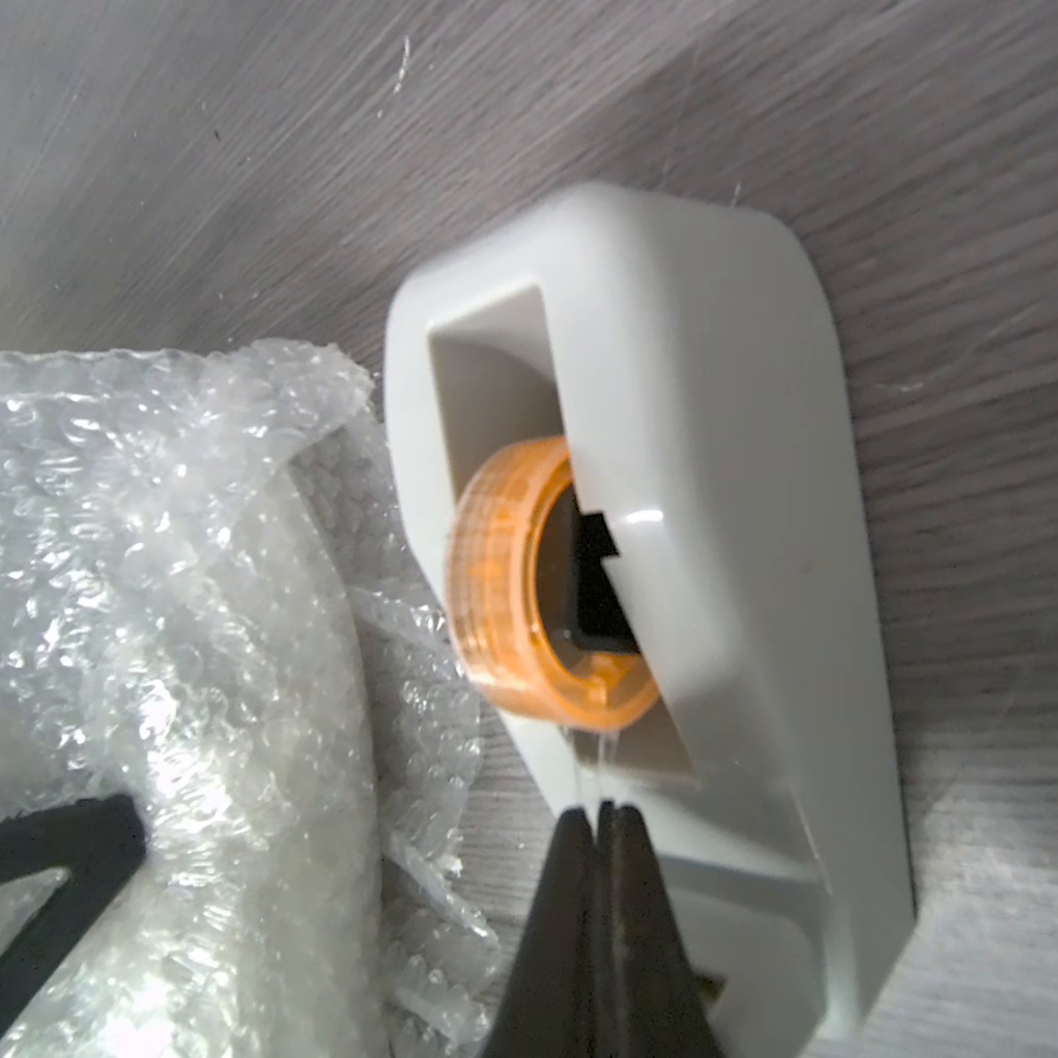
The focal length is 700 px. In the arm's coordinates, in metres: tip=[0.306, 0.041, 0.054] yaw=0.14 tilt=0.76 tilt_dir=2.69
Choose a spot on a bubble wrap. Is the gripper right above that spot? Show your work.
Bubble wrap: pixel (182, 640)
Spot straight below the gripper: (649, 811)
Offset right in the picture ≈ -0.104 m
Offset up in the picture ≈ 0.007 m
Picture right, in the arm's axes = (cos(yaw), sin(yaw)) = (cos(0.14), sin(0.14)) = (0.990, 0.140)
Picture up, in the arm's axes = (-sin(yaw), cos(yaw)) = (-0.140, 0.990)
Move = offset right * picture right + offset up * picture up = -0.104 * (0.990, 0.140) + 0.007 * (-0.140, 0.990) = (-0.104, -0.008) m
New position = tip + move = (0.306, 0.041) + (-0.104, -0.008) = (0.202, 0.033) m
Distance to move = sqrt((-0.104)^2 + (-0.008)^2) = 0.104 m
Lined up (within 0.02 m)? 0.104 >= 0.02, so no
